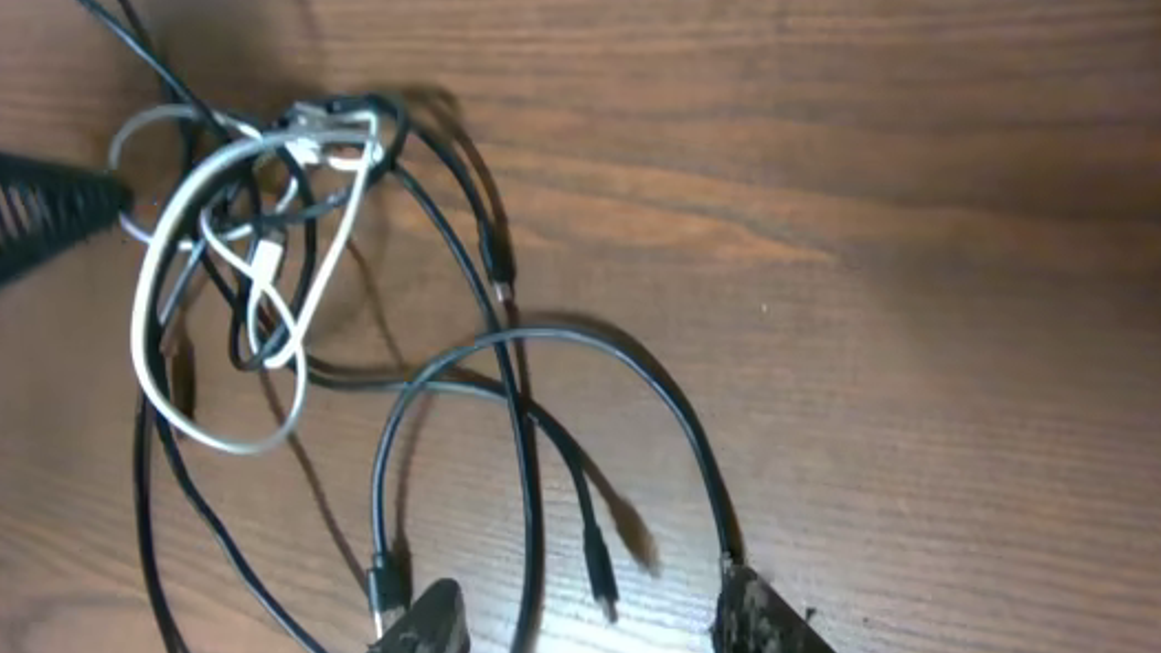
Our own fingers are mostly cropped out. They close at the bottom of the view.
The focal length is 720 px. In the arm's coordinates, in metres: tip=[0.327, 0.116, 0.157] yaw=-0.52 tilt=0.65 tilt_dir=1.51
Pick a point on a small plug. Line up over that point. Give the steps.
Small plug: pixel (597, 554)
Where the gripper would land: (727, 553)
Gap right in the image ≈ -0.047 m
Gap up in the image ≈ -0.002 m
Image right, in the arm's axes = (cos(yaw), sin(yaw)) = (cos(-0.52), sin(-0.52)) = (0.868, -0.497)
Image up, in the arm's axes = (-sin(yaw), cos(yaw)) = (0.497, 0.868)
Move = gap right · image right + gap up · image up = -0.047 · (0.868, -0.497) + (-0.002) · (0.497, 0.868) = (-0.042, 0.022) m
Target = tip + move = (0.327, 0.116) + (-0.042, 0.022) = (0.285, 0.138) m
Length of the move = √((-0.042)² + 0.022²) = 0.047 m
Lined up to begin with (within 0.02 m)? 0.047 ≥ 0.02, so no
